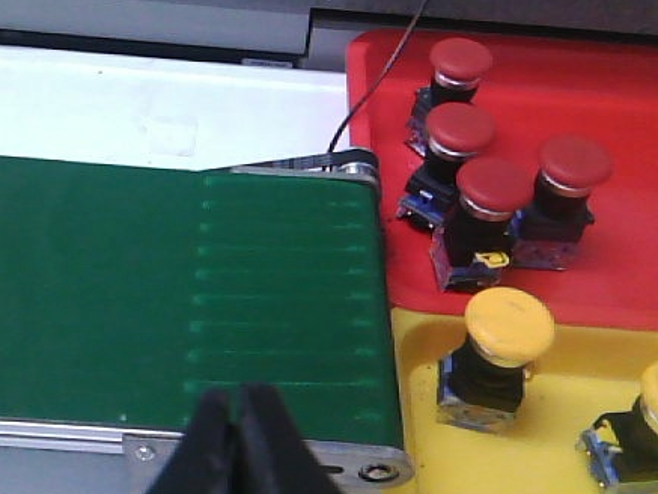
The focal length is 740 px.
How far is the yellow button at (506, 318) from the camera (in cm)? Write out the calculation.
Physical size ≈ 3.5 cm
Edges: (488, 290), (532, 358)
Size in pixels = √((532 − 488)² + (358 − 290)²) = 81 px
Depth = focal length × physical size ÷ size in pixels = 740 × 3.5 ÷ 81 = 32.0 cm
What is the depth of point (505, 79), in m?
0.549
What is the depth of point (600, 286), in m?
0.438
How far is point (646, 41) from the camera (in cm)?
52.5
